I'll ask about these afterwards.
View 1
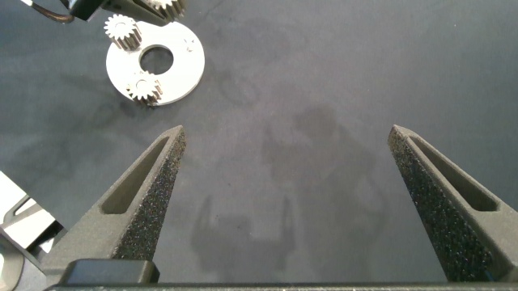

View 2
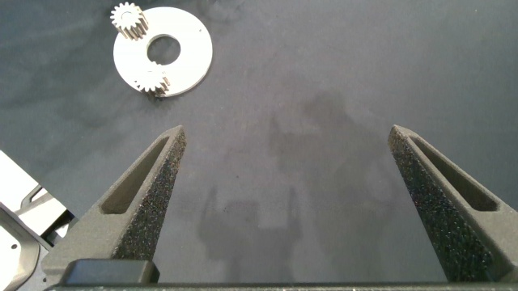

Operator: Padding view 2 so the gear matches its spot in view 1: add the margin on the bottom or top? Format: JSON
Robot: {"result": "bottom"}
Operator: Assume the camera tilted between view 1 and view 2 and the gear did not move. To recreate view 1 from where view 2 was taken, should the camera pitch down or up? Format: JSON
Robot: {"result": "down"}
